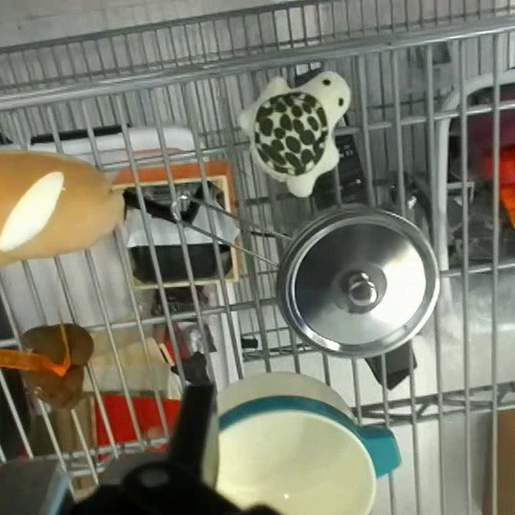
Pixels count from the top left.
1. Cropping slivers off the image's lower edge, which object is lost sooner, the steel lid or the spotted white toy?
The steel lid.
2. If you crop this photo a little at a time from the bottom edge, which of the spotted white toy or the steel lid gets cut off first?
The steel lid.
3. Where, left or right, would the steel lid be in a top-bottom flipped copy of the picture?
Right.
